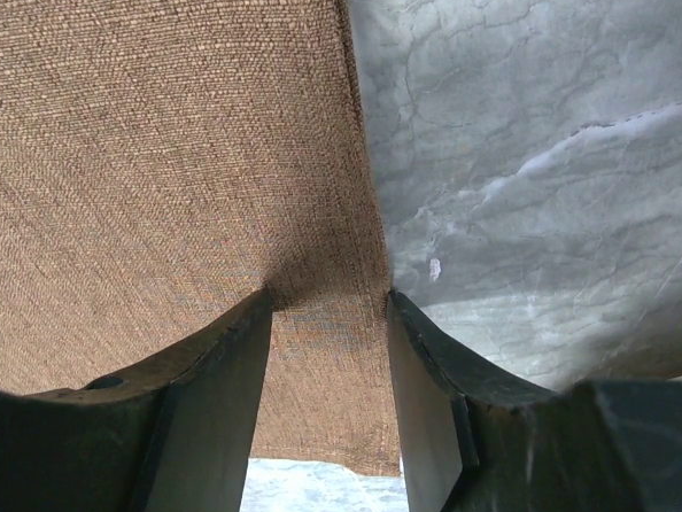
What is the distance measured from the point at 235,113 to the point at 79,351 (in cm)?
13.5

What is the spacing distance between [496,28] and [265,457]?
0.728 ft

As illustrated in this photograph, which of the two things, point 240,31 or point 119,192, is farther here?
point 119,192

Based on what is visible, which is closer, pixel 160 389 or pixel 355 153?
pixel 160 389

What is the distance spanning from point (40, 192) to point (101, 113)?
1.50 inches

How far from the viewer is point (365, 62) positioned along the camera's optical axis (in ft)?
0.329

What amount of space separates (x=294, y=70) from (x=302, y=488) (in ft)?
0.788

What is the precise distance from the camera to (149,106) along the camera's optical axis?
0.111 m

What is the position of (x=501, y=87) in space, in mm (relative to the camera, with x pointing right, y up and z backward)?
(36, 38, -101)

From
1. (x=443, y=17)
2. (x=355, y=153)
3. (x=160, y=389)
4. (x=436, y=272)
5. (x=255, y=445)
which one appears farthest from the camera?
(x=255, y=445)

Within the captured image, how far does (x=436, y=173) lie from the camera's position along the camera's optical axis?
0.117 meters

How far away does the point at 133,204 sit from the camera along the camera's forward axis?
132mm

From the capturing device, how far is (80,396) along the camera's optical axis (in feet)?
0.216

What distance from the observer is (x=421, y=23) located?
94 mm

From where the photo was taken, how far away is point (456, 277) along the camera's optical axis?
141 mm

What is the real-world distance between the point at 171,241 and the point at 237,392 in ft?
0.187

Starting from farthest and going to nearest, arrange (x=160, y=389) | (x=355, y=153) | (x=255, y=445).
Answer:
1. (x=255, y=445)
2. (x=355, y=153)
3. (x=160, y=389)

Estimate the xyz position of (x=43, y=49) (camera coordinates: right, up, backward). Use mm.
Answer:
(-70, 48, -104)

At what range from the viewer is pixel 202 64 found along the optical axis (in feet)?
0.337

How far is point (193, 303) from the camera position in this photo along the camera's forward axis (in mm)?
159

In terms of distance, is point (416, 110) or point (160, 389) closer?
point (160, 389)

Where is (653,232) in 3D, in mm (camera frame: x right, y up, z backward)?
(86, 6, -122)

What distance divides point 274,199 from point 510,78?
0.067m
